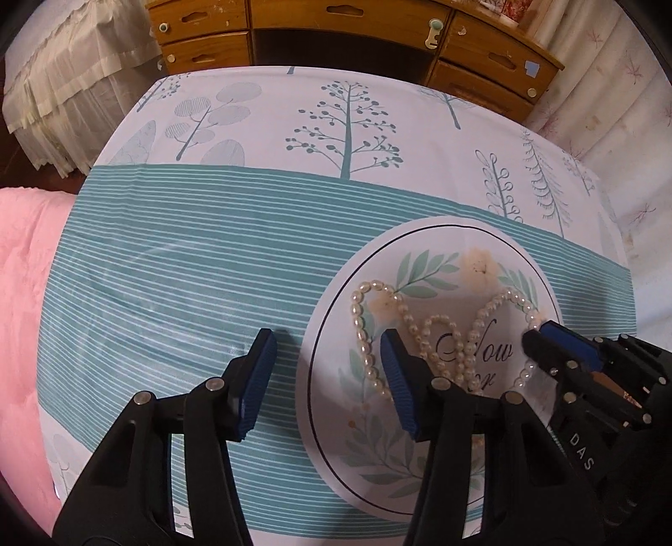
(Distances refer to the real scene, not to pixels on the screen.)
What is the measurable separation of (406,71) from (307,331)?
739 millimetres

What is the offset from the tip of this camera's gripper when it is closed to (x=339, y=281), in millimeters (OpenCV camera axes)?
(6, -25, 11)

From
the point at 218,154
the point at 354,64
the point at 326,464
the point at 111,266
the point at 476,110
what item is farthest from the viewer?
the point at 354,64

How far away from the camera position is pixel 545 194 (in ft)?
0.60

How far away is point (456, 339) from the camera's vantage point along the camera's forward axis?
0.13 m

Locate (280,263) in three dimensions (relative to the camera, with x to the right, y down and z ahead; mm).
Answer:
(-27, 0, 143)

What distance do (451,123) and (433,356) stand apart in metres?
0.20

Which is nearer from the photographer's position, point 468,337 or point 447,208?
point 468,337

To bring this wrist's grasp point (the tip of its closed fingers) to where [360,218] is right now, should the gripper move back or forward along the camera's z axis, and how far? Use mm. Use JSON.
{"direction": "forward", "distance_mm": 25}

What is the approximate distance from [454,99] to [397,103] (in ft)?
0.27

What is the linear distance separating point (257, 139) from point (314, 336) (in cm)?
14.5

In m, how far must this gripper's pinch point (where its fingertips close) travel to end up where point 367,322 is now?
0.02

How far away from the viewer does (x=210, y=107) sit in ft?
0.61

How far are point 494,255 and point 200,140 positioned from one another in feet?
0.79

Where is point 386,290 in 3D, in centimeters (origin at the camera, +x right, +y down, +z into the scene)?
(3.2, 1.5, 14.2)

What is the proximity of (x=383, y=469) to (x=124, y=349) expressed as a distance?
17.1cm

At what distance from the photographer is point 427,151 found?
181 millimetres

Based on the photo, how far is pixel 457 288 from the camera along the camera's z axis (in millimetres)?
145

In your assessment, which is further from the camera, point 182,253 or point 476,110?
point 476,110

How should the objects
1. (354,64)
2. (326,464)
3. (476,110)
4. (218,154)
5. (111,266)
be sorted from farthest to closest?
(354,64) > (476,110) > (218,154) > (111,266) > (326,464)

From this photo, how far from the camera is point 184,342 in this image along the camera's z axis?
124mm

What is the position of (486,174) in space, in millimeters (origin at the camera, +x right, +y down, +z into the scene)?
(133, -76, 180)

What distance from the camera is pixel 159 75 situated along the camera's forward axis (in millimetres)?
583

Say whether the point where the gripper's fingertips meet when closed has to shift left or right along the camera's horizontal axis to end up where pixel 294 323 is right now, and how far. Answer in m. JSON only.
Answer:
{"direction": "left", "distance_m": 0.018}

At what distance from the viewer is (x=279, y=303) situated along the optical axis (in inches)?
5.35

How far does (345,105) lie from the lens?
19.3cm
